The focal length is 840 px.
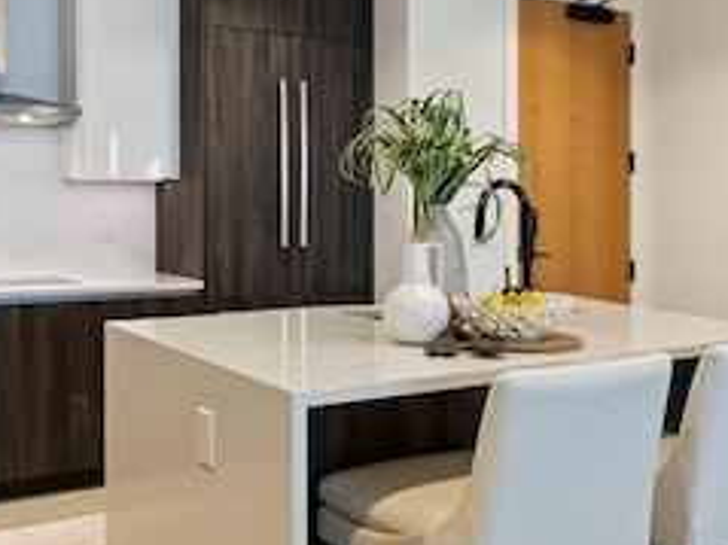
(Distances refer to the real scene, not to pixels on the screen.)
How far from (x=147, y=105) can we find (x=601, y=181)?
2.69 m

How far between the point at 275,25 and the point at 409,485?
2751mm

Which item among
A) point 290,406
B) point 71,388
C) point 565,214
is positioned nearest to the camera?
point 290,406

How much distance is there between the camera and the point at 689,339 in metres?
2.02

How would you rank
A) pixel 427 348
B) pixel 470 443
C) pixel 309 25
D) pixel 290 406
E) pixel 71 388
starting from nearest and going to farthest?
pixel 290 406 < pixel 427 348 < pixel 470 443 < pixel 71 388 < pixel 309 25

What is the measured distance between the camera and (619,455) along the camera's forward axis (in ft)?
5.12

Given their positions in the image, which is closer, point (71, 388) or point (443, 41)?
point (71, 388)

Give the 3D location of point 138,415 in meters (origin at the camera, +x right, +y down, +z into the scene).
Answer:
(-0.55, 0.34, 2.00)

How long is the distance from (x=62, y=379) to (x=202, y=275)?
2.51ft

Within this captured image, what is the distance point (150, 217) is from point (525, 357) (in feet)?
9.41

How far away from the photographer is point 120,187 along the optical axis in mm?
4075

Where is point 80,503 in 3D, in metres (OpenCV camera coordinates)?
(-1.16, 0.93, 3.36)

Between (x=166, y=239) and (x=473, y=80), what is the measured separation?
5.67 feet

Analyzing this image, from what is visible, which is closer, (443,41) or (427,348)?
(427,348)

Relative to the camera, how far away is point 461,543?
146 centimetres

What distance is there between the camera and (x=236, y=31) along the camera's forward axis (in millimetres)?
3790

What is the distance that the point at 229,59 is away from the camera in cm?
378

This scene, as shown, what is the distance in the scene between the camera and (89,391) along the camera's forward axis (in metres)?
3.45

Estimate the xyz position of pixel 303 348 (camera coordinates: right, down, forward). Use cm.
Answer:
(-14, 16, 182)

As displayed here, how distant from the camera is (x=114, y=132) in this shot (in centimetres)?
370

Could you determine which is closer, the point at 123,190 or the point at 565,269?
the point at 123,190

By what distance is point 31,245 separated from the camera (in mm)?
3835

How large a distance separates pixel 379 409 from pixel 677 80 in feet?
12.2
